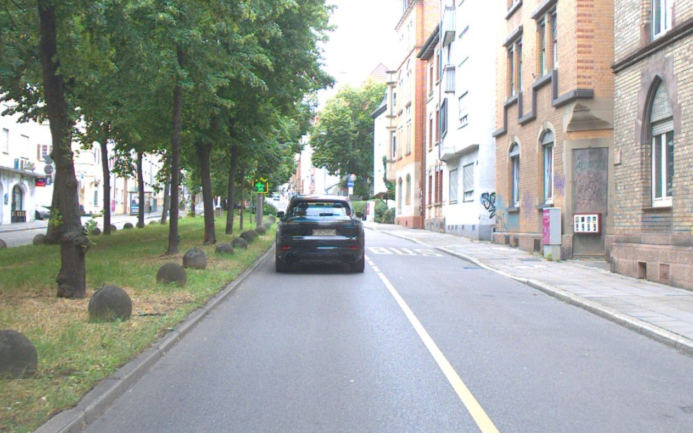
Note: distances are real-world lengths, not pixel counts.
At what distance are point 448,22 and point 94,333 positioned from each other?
34.5 m

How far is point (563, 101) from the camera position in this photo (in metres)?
24.2

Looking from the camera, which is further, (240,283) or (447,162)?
(447,162)

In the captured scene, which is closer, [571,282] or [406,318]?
[406,318]

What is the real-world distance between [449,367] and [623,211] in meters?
12.7

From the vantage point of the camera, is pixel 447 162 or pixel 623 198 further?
pixel 447 162

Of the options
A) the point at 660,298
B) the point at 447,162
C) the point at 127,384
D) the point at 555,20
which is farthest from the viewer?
the point at 447,162

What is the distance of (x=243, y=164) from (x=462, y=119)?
10624 millimetres

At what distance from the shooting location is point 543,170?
27.2 meters

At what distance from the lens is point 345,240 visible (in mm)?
18607

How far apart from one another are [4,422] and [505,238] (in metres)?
27.4

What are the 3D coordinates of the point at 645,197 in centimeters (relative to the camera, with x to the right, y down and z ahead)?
(625, -37, 1844)

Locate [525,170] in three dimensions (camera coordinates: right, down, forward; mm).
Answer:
(5902, -1426, 29085)

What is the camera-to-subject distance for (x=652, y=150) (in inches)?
726

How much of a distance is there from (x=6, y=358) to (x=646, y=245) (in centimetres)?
1448

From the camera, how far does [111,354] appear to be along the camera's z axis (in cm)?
803

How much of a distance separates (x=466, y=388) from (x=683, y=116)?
11.0 m

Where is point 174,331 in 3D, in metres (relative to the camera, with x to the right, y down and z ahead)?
(-1.90, 1.22, 9.86)

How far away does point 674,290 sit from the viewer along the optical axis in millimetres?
15761

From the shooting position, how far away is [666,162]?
58.4ft

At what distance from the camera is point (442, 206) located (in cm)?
4586

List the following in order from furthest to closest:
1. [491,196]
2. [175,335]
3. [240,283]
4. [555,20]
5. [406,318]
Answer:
1. [491,196]
2. [555,20]
3. [240,283]
4. [406,318]
5. [175,335]

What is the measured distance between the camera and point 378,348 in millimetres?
9454
